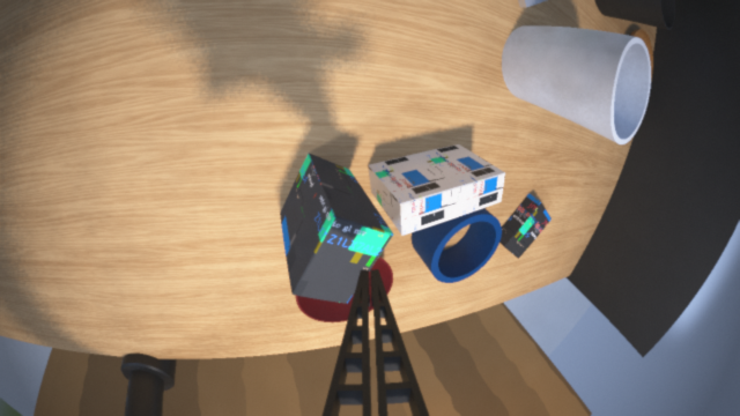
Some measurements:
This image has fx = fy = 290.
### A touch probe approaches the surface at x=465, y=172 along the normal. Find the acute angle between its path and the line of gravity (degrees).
90 degrees

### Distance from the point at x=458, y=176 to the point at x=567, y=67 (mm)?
132 millimetres

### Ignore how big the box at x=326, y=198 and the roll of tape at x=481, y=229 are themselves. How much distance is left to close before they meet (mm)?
98 millimetres

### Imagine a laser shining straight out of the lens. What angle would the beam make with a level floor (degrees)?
53 degrees

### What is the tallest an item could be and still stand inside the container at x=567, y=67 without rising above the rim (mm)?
123 millimetres

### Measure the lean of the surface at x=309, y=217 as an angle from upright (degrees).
0 degrees

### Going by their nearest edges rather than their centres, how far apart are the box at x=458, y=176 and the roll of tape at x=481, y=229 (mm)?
27 millimetres

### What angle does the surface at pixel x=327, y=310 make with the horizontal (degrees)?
55 degrees

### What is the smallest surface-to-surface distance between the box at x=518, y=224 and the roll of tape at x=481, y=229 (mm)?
49 millimetres

